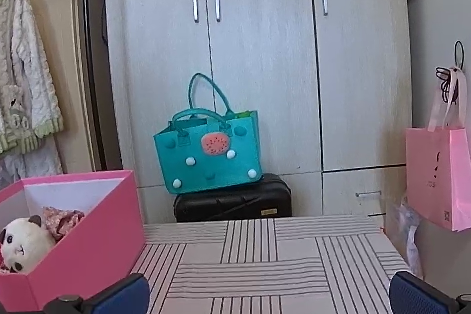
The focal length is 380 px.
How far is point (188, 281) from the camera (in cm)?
43.0
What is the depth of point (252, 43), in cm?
116.8
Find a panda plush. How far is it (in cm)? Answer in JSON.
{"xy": [25, 242], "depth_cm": 35.0}
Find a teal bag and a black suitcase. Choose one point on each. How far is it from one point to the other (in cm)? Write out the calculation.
Teal bag: pixel (203, 151), depth ≈ 107.2 cm
Black suitcase: pixel (265, 199), depth ≈ 111.1 cm
Offset across the image ≈ 22.6 cm
Depth offset = 111.1 − 107.2 = 3.9 cm
Distance = √(offset across the image² + depth offset²) = √(22.6² + 3.9²) = 22.9 cm
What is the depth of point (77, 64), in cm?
123.3
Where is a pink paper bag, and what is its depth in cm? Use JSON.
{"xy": [440, 192], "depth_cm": 93.2}
